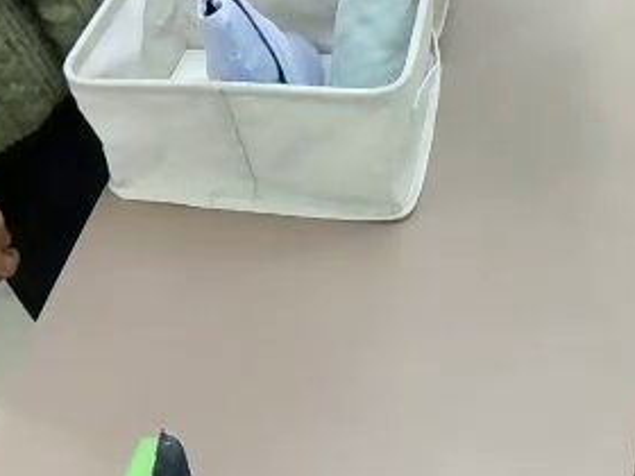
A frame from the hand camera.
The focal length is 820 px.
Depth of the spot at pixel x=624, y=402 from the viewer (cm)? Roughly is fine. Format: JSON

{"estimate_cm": 55}

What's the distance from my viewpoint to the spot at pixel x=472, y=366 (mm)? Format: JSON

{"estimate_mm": 586}

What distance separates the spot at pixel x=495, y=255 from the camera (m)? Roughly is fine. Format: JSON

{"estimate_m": 0.65}

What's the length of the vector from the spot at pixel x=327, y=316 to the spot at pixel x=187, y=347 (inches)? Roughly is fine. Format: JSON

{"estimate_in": 4}

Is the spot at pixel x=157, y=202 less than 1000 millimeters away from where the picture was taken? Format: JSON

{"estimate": true}

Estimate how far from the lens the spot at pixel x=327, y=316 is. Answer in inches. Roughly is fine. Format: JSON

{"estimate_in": 25}

